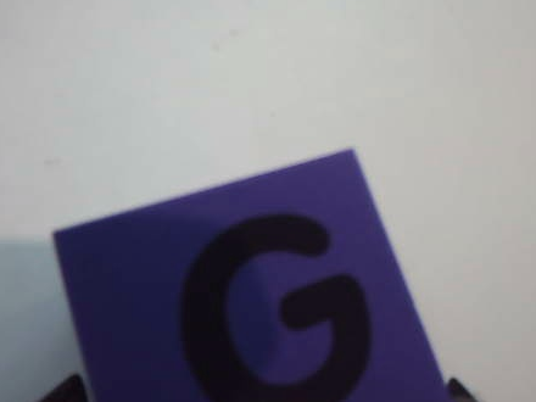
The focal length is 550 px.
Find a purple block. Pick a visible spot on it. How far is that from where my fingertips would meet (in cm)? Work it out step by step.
Where the fingertips would meet: at (263, 398), depth ~ 9.5 cm
Purple block: at (251, 333), depth ~ 8.2 cm
Forward = object depth - fingertip depth = 8.2 - 9.5 = -1.3 cm
Right of the fingertips ~ -0.1 cm
Down from the fingertips ~ -1.5 cm
Distance = sqrt(forward**2 + right**2 + down**2) = sqrt((-1.3)**2 + (-0.1)**2 + (-1.5)**2) = 2.0 cm
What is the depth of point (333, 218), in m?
0.092
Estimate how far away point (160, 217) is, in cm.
8.4
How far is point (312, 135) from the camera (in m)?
0.154
